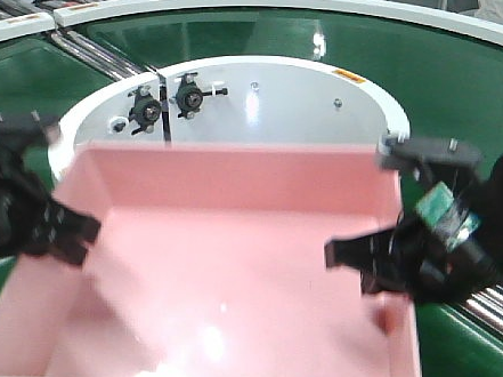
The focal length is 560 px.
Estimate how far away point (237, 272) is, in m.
0.593
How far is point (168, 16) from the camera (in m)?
1.714
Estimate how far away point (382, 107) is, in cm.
107.2
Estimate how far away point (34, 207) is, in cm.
47.6
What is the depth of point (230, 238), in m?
0.627
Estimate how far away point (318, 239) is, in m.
0.611
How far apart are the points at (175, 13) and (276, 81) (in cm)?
58.4
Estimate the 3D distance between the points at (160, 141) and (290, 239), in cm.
67.1
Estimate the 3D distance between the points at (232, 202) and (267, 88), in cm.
70.7
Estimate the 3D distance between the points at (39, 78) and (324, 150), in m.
0.679
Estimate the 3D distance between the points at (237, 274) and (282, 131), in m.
0.754
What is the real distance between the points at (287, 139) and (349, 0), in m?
0.577
